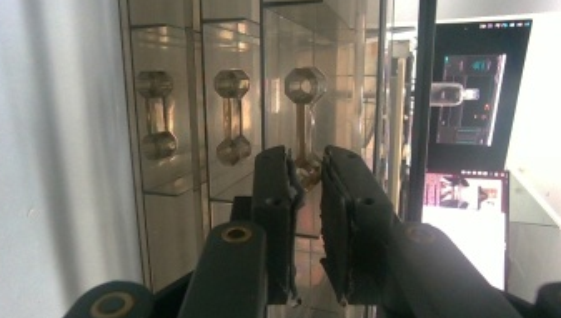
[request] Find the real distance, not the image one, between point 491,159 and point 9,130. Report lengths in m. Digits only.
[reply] 1.90
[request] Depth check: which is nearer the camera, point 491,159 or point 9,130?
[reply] point 9,130
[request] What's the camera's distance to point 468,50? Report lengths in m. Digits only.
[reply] 1.52
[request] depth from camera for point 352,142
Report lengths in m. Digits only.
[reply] 0.11
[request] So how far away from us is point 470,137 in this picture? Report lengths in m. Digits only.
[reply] 1.65
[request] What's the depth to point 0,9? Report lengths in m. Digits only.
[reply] 0.11
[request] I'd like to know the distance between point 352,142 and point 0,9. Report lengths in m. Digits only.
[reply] 0.11
